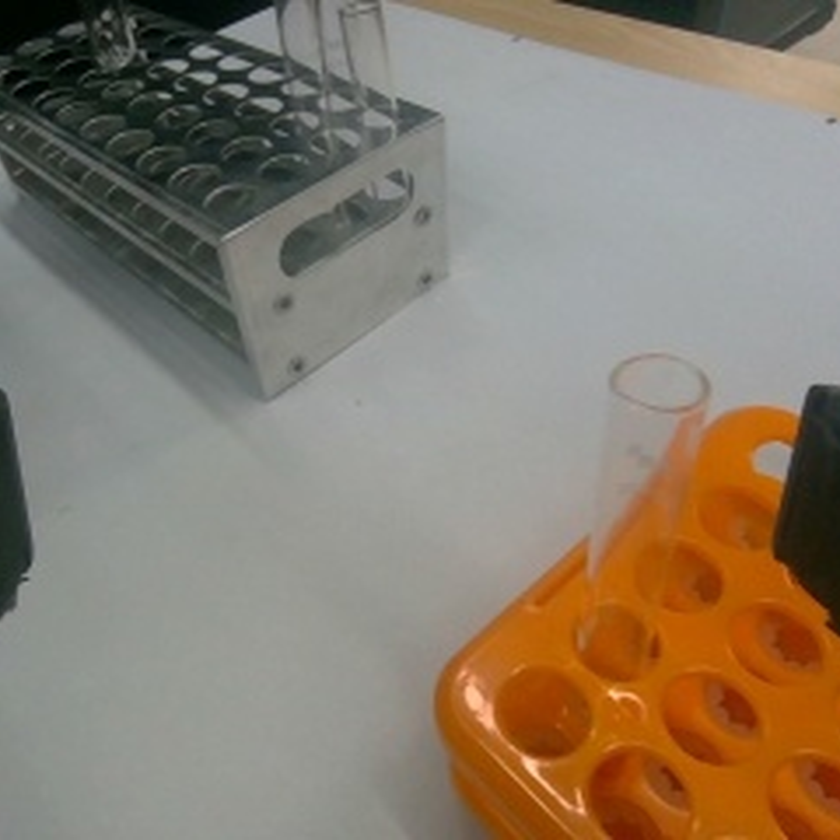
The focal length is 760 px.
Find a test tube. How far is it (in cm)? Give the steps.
Position in the image: (659, 383)
Endpoints: (595, 511), (678, 523)
Span in pixels = sqrt((678 - 595)**2 + (523 - 511)**2) = 84 px
Real span ~ 1.4 cm
Distance = focal length * real span / span in pixels = 760 * 1.4 / 84 = 12.7 cm
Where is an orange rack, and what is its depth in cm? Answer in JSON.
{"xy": [761, 740], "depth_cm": 14.3}
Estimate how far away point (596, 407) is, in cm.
26.9
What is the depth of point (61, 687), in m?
0.224
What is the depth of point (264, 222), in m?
0.248
